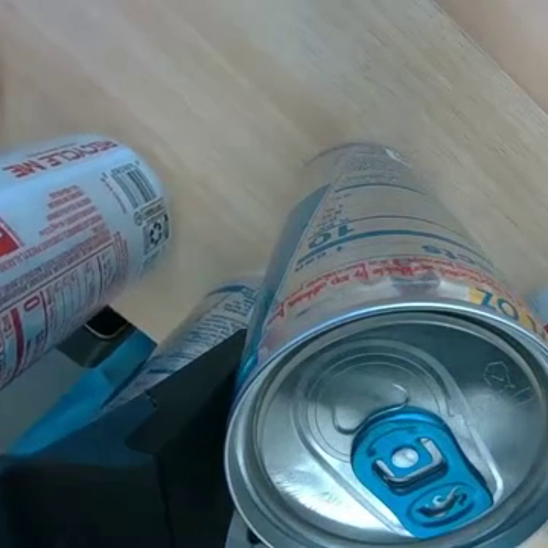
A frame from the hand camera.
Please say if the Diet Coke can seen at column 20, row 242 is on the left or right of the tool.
Left
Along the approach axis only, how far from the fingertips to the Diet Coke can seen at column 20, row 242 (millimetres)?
Approximately 34 millimetres
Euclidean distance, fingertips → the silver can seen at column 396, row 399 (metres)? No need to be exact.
Approximately 0.04 metres
